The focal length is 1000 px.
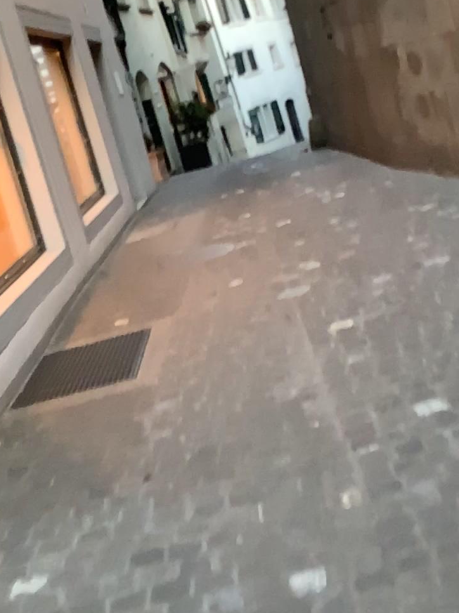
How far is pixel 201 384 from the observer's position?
4.46 m

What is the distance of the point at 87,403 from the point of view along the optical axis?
4637mm

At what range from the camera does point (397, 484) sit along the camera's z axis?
9.97ft

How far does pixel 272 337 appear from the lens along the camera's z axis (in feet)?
16.0

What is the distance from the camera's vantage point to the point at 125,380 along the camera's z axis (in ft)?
16.0

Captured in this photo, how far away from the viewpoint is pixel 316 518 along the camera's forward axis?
9.74 ft

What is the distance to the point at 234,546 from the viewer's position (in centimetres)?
292
